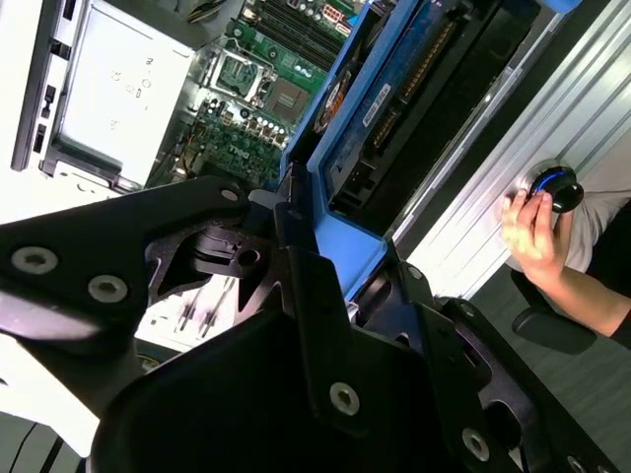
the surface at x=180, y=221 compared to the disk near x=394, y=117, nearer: surface at x=180, y=221
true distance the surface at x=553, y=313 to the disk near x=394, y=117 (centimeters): 92
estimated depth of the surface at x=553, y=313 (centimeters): 86
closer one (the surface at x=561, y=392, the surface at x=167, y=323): surface at x=167, y=323
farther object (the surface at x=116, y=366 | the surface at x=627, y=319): surface at x=627, y=319
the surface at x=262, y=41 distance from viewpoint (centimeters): 42
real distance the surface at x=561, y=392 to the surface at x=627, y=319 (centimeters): 172
